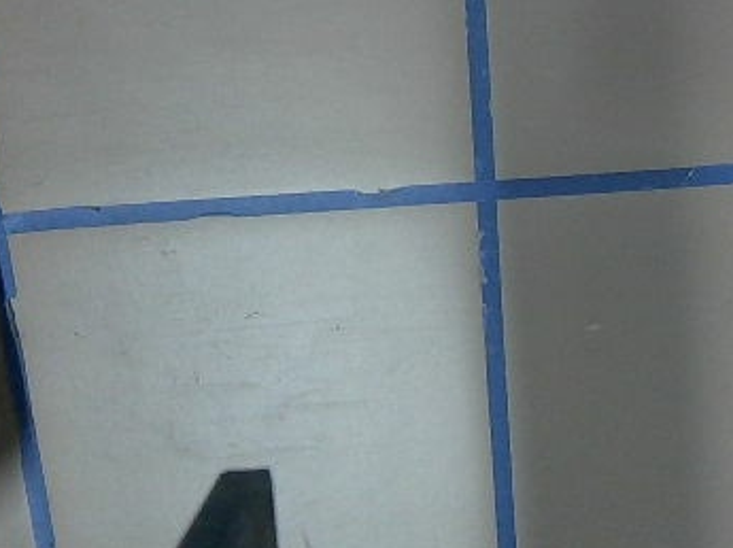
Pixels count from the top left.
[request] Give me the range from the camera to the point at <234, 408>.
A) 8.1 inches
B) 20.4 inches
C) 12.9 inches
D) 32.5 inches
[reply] B) 20.4 inches
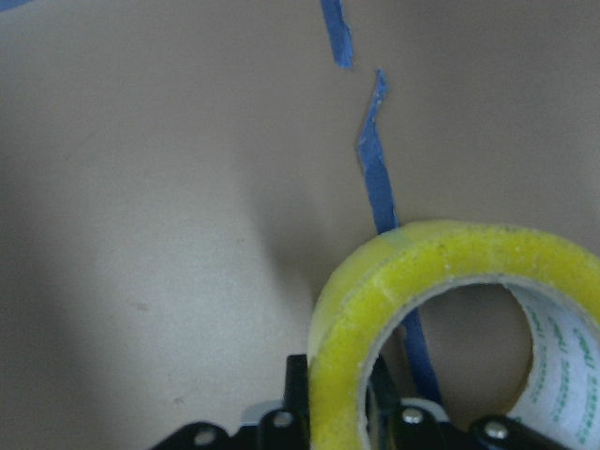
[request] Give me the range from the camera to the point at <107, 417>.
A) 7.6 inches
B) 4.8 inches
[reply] A) 7.6 inches
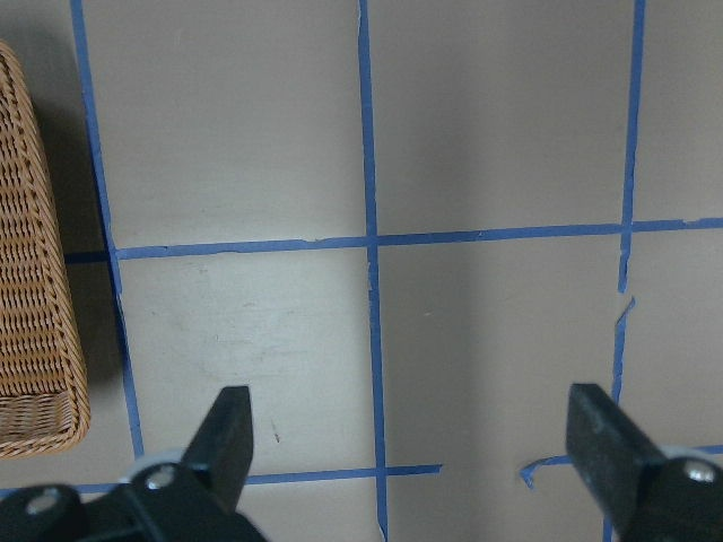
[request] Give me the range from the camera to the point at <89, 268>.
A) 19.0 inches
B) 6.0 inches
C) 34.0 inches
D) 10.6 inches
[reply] A) 19.0 inches
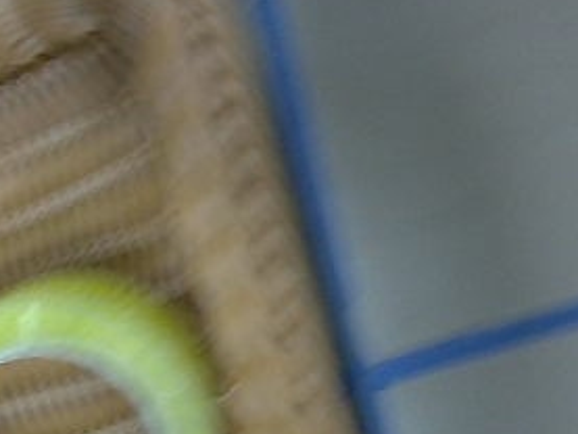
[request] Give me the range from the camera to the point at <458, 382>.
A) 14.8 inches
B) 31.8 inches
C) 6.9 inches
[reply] A) 14.8 inches
